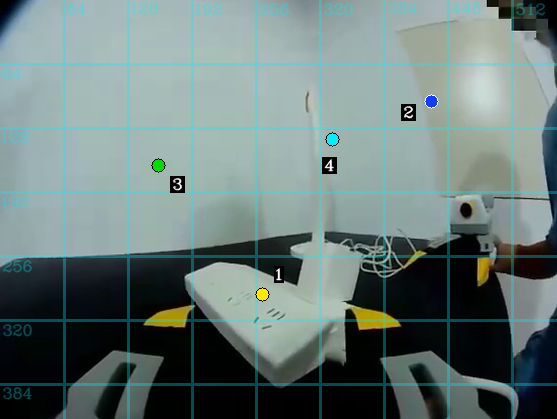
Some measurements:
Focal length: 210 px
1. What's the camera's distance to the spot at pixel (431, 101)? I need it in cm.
54.0 cm
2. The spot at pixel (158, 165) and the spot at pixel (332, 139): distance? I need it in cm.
73.0 cm
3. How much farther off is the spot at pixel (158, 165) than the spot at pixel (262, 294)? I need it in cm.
32.4 cm
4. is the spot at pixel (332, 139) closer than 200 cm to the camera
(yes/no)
yes
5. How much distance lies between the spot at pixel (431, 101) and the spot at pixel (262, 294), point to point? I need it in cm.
83.4 cm
